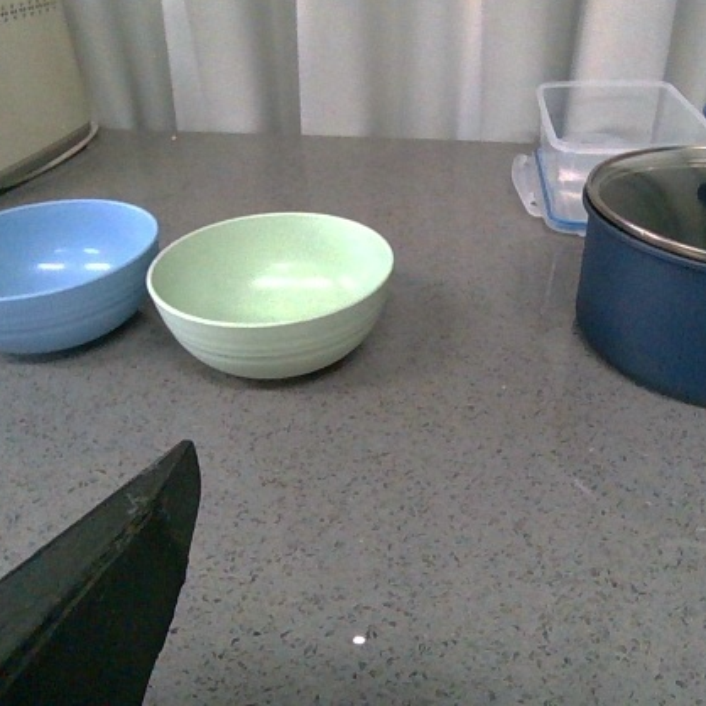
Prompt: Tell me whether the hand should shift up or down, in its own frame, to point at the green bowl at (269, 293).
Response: Down.

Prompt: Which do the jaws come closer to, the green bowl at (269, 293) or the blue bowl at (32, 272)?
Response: The green bowl.

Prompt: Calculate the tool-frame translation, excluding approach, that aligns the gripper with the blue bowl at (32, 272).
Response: Left 0.258 m and down 0.131 m.

